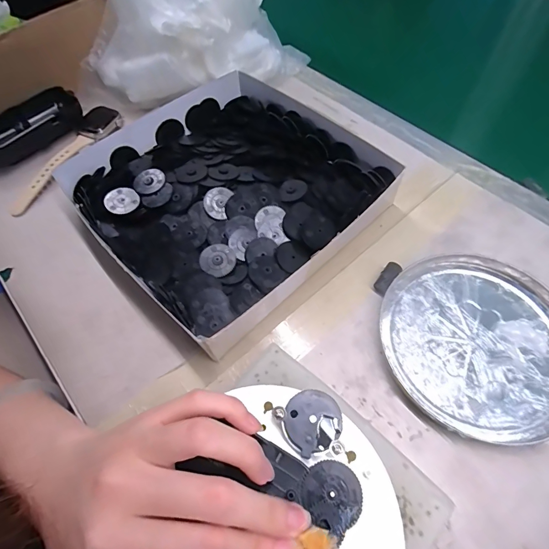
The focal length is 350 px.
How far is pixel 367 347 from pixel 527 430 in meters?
0.104

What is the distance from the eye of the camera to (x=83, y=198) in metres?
0.295

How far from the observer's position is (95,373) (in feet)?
0.789

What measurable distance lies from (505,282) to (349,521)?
20.7cm

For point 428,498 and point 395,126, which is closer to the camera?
point 428,498

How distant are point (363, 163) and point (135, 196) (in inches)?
7.64

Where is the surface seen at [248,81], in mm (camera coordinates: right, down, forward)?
(-26, -195, 357)

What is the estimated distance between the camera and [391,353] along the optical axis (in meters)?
0.242

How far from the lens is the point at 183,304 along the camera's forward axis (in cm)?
24.4

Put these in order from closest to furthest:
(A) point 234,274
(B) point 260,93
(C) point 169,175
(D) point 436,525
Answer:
(D) point 436,525
(A) point 234,274
(C) point 169,175
(B) point 260,93

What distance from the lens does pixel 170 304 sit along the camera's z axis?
0.243 metres

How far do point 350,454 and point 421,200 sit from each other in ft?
0.733

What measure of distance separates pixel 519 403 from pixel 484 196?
0.574 feet

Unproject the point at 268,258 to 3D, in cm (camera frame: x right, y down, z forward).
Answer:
(-0.4, -1.2, 26.8)

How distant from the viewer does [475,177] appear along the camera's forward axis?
0.322 m

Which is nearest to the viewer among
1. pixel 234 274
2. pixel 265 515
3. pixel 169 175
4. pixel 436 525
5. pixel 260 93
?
pixel 265 515

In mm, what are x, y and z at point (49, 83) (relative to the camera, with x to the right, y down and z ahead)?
(-234, -199, 367)

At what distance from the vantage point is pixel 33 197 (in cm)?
32.7

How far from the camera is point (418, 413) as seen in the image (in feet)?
0.730

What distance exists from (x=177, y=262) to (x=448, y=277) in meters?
0.207

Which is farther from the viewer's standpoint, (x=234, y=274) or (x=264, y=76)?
(x=264, y=76)

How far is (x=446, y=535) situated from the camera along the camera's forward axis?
0.191 m

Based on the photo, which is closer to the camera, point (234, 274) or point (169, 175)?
point (234, 274)
